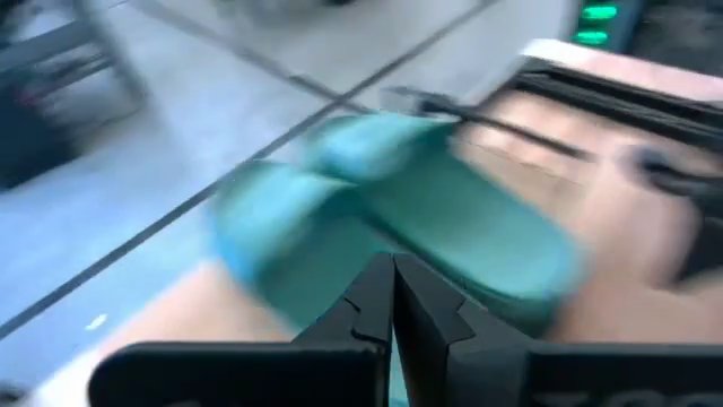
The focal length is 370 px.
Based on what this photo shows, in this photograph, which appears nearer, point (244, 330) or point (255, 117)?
point (244, 330)

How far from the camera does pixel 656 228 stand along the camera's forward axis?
37.1 cm

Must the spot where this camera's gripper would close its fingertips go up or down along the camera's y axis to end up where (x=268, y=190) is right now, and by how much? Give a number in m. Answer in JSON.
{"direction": "up", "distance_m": 0.033}

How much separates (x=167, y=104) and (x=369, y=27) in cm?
156.4

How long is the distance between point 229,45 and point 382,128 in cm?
311.1

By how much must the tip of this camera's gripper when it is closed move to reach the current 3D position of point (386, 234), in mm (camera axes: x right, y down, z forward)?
(6, 0, 152)

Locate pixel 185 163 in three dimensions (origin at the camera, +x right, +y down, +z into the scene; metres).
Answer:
(-1.003, -0.248, 2.047)

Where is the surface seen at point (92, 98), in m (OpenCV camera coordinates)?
(-1.830, -0.730, 2.432)

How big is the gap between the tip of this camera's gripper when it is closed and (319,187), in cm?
15.6

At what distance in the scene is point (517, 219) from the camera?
25.2 centimetres

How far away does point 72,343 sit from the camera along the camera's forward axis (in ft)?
4.726

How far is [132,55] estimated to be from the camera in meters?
2.919

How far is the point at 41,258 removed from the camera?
1739mm

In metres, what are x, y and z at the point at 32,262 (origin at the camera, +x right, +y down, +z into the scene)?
(-1.588, 0.264, 1.730)

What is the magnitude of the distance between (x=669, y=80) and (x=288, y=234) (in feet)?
1.938

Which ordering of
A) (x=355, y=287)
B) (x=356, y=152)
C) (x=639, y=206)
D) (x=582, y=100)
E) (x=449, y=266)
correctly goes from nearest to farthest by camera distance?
(x=355, y=287) < (x=449, y=266) < (x=356, y=152) < (x=639, y=206) < (x=582, y=100)

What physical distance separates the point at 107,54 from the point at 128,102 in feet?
1.000

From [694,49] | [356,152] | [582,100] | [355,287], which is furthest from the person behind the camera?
[694,49]

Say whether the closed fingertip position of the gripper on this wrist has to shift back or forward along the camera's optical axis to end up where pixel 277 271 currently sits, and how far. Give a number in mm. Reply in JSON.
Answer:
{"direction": "forward", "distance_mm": 137}

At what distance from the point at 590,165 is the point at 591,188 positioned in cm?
3.8

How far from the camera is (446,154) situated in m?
0.296

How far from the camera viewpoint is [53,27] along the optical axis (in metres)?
2.101

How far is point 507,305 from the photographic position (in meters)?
0.218

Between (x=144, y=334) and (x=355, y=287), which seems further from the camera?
(x=144, y=334)

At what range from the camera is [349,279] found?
241 mm

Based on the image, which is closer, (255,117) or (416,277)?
(416,277)

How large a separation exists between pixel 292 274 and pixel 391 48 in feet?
8.461
